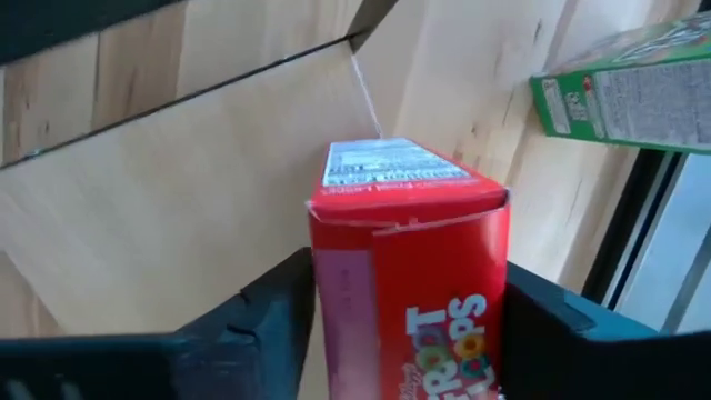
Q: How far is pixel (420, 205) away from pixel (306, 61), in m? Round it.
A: 0.13 m
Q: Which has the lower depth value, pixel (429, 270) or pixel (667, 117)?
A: Pixel (429, 270)
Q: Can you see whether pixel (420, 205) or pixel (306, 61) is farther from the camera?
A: Pixel (306, 61)
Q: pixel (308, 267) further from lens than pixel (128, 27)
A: No
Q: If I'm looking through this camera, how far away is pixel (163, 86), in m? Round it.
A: 0.21 m
